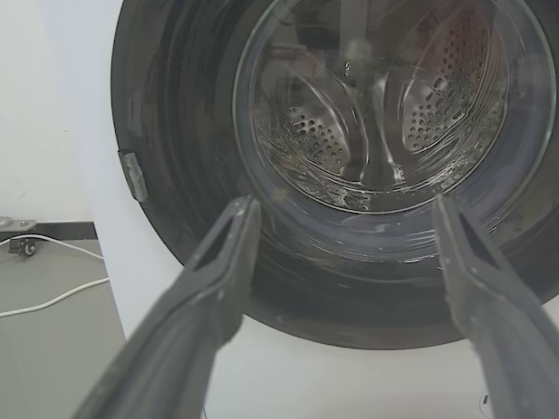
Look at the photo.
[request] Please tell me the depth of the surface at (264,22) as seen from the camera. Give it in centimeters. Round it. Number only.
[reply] 39
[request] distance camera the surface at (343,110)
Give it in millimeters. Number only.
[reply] 452
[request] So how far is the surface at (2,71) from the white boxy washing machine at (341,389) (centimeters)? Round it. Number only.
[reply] 96
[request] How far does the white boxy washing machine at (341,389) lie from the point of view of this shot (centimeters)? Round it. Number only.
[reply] 58
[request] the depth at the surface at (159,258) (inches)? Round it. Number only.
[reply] 20
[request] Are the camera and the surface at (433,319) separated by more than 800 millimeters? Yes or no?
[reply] No.
